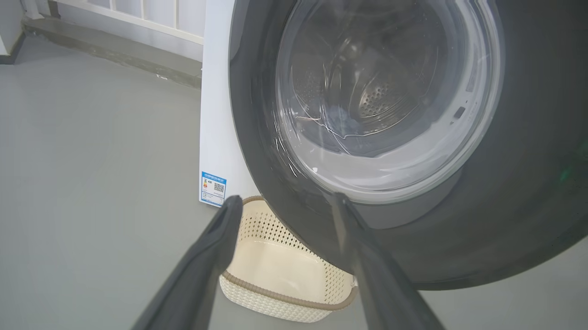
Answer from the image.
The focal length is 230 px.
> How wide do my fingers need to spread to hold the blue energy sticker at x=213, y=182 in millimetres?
64 millimeters.
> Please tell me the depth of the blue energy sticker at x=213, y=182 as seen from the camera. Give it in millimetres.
571 millimeters.
